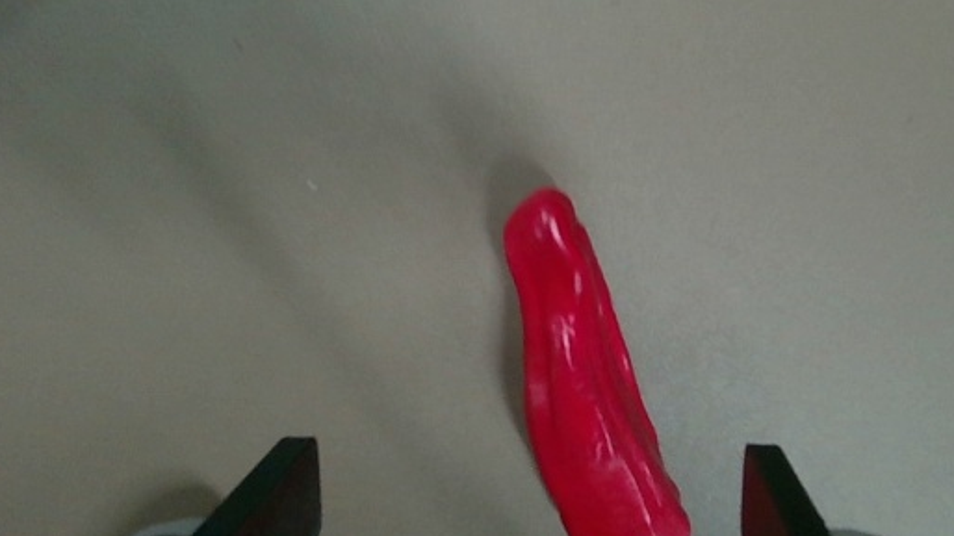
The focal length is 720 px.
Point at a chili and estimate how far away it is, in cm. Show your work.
Pixel: (589, 392)
Edge pixels: (530, 437), (638, 393)
Size in the image = √((638 - 530)² + (437 - 393)²) = 117 px
Actual size ≈ 3.9 cm
Distance = focal length · actual size / size in the image = 720 · 3.9 / 117 = 24.0 cm
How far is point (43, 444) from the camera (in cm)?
24.2
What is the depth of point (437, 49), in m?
0.241
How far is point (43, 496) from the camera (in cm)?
24.4
